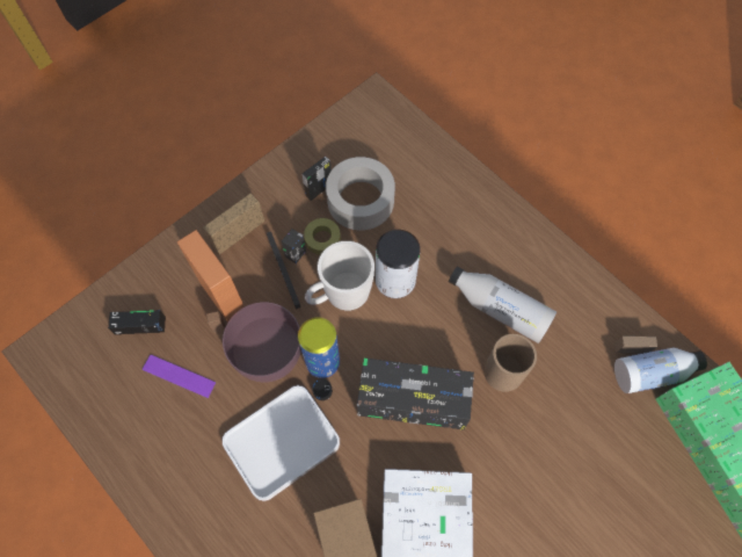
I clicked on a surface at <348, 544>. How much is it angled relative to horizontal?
about 0°

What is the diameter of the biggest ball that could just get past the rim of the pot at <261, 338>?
about 11.3 centimetres

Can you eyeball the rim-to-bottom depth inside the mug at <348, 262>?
about 9.1 centimetres

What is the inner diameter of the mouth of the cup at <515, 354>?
about 5.5 centimetres

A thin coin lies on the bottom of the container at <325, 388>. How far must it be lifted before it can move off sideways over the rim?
about 1.3 centimetres

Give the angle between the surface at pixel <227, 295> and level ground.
about 90°

